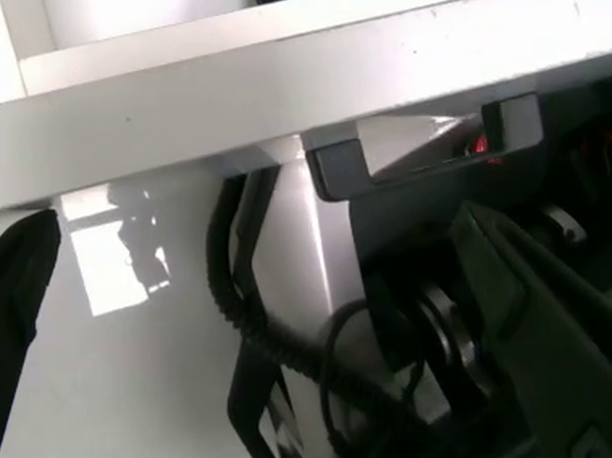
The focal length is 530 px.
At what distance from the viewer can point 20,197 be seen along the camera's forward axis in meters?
0.120

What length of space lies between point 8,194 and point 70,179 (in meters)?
0.015

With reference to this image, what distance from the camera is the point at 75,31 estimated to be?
254 mm

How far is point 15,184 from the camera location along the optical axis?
12.0cm

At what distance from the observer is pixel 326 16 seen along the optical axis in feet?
0.548

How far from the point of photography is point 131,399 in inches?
27.41

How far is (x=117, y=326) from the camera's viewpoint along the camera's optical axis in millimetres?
684

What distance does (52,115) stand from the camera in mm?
123

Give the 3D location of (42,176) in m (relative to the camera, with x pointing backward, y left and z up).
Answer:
(-0.122, 0.064, 0.013)

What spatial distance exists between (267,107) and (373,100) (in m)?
0.028

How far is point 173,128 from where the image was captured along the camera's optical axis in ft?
0.436

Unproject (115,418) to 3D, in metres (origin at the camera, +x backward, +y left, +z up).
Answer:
(-0.690, 0.262, -0.262)

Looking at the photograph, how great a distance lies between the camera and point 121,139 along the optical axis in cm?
12.8

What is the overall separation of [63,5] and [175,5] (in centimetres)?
5.5

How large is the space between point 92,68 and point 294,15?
6.3 centimetres

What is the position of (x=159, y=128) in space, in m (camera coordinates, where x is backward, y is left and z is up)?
(-0.132, 0.037, 0.026)
